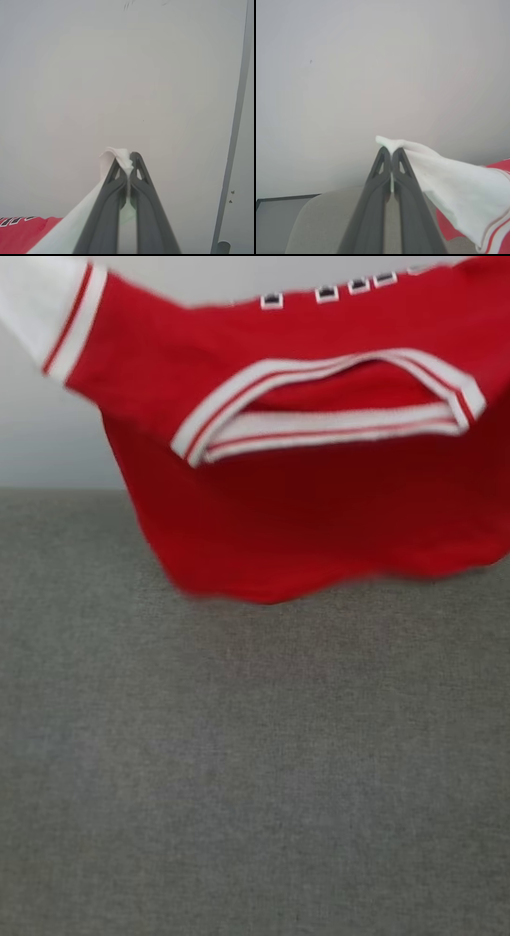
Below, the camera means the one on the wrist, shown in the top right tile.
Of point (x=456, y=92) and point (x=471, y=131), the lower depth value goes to point (x=456, y=92).
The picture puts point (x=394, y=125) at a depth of 0.563 meters.
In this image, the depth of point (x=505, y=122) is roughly 0.571 meters.
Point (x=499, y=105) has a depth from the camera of 0.518 meters.
